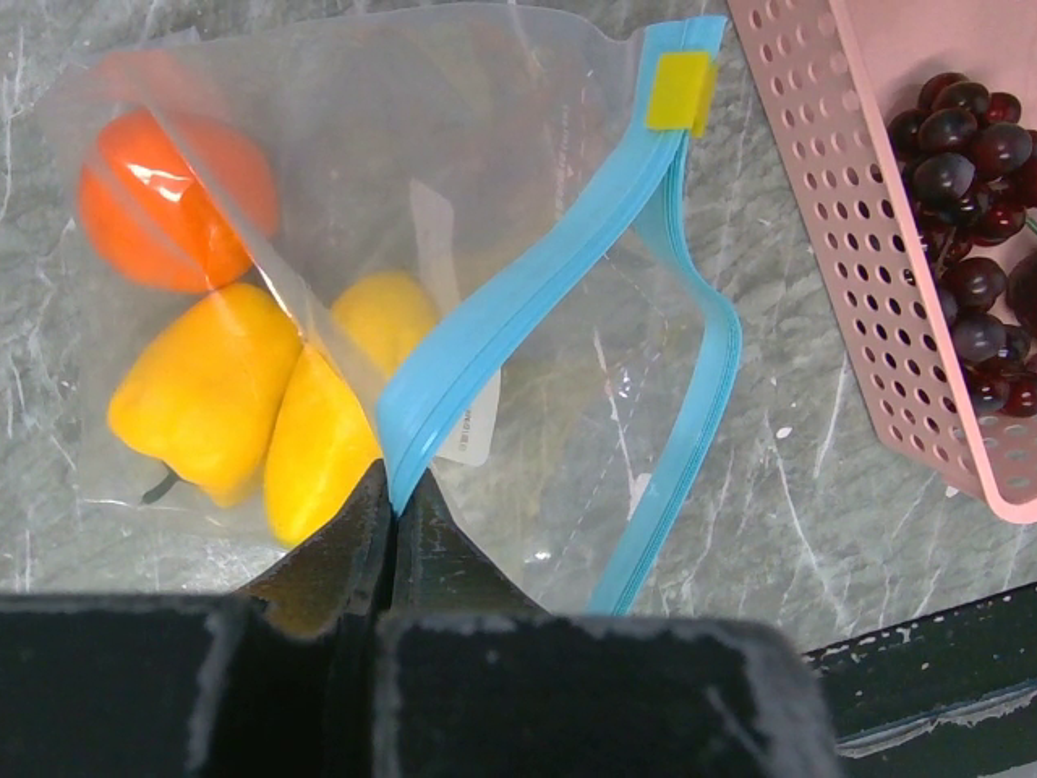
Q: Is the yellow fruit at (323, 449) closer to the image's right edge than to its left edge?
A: no
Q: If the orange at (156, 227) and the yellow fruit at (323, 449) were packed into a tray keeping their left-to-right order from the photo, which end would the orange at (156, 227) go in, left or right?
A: left
